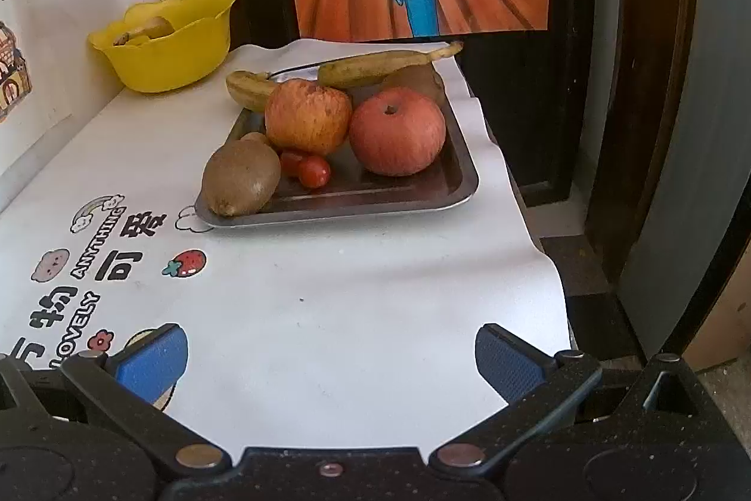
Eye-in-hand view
Query: To shove the kiwi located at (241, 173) toward the middle of the image, which side of it do you press on, left or right?
1) left 2) right
Result: 1)
Query: Where would the kiwi land, top or bottom, once the image is given a quarter-turn counterclockwise?
1) bottom 2) top
Result: 1)
